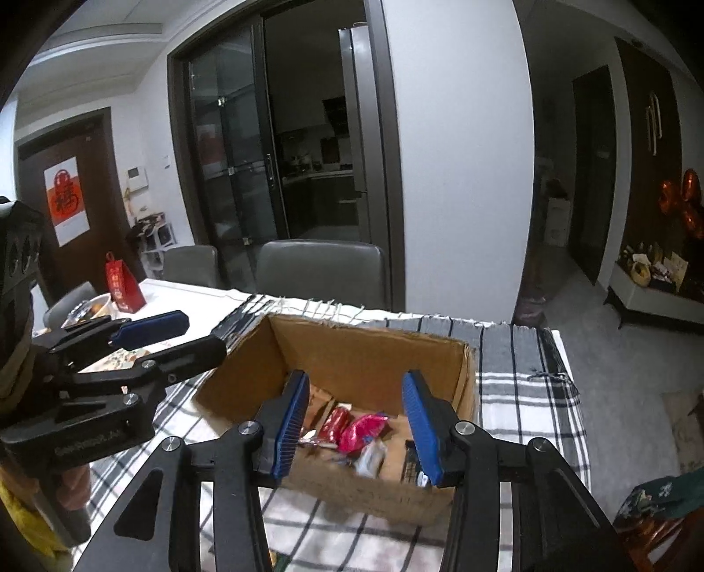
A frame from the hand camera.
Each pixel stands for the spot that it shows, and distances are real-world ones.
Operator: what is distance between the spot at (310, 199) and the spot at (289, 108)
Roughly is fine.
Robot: 139 centimeters.
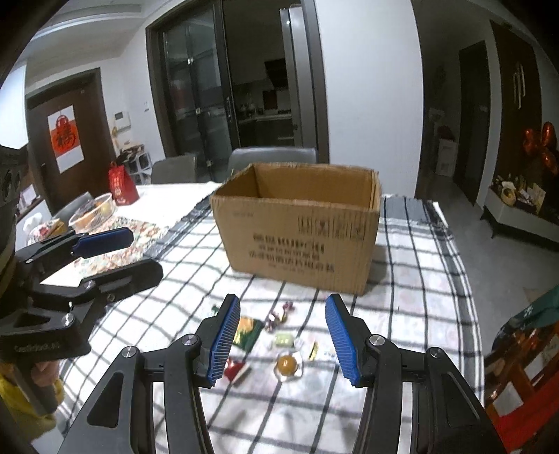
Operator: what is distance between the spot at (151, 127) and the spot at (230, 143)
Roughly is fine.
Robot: 92 centimeters.
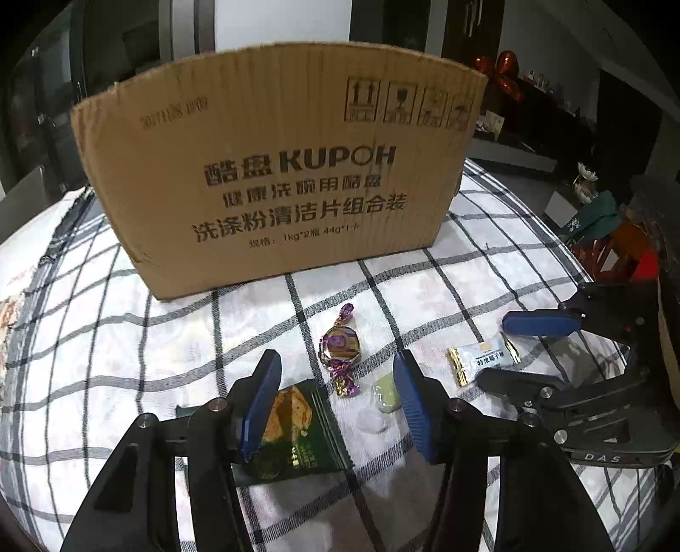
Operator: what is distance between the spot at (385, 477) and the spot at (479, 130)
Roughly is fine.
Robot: 249 centimeters.
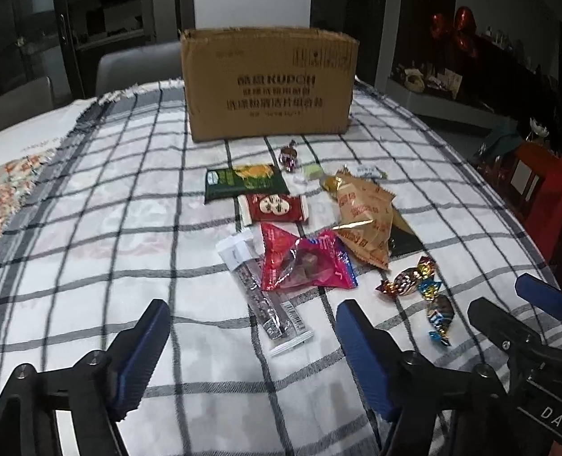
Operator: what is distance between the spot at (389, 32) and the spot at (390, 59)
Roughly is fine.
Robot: 28 centimeters.
